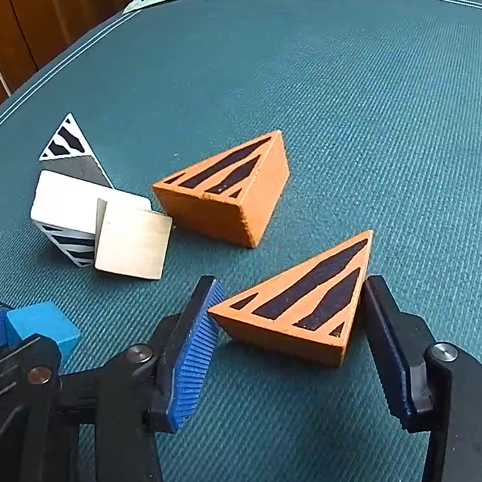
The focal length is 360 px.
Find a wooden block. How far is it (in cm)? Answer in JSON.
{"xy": [223, 198], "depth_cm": 12.6}
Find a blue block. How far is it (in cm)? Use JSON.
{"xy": [42, 319], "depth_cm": 11.5}
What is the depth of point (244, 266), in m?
0.141
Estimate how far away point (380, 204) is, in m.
0.154
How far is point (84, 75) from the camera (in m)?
0.279
